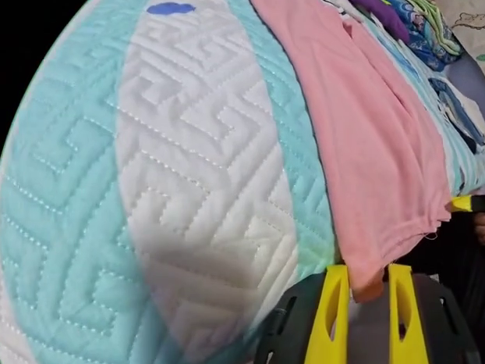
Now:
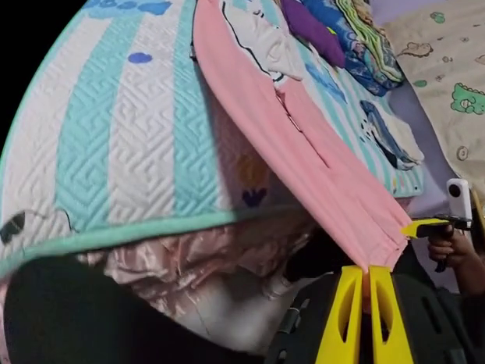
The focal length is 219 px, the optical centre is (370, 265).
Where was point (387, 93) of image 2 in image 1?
[446, 68]
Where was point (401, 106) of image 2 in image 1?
[464, 82]
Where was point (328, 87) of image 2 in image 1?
[405, 64]
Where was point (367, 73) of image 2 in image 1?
[427, 47]
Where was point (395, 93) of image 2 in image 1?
[454, 68]
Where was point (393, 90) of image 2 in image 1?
[451, 64]
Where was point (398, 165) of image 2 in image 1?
[476, 151]
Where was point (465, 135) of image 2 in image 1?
out of view
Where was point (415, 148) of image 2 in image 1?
out of view
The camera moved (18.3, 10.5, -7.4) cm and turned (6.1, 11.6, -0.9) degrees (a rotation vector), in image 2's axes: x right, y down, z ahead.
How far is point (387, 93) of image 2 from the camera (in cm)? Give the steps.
In image 1: (446, 68)
Lens distortion: too large to triangulate
Depth ≈ 151.1 cm
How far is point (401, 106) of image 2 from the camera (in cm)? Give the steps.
In image 1: (464, 82)
Lens distortion: too large to triangulate
Depth ≈ 149.9 cm
